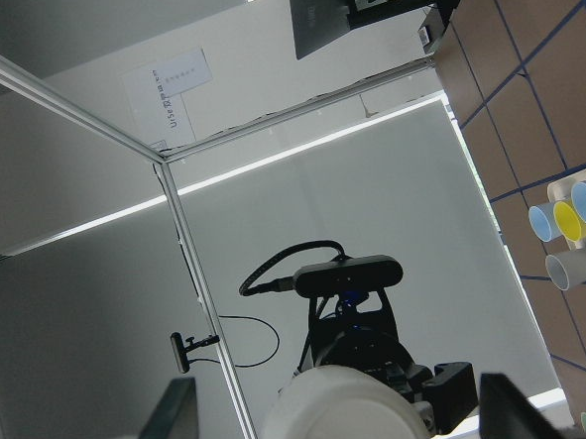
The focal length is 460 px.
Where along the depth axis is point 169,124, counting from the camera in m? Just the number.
2.40
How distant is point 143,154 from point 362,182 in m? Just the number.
1.06
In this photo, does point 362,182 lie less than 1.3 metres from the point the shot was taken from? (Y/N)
N
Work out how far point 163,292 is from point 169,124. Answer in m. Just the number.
0.87
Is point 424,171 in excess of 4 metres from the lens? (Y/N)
N
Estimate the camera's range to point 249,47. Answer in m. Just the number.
2.37
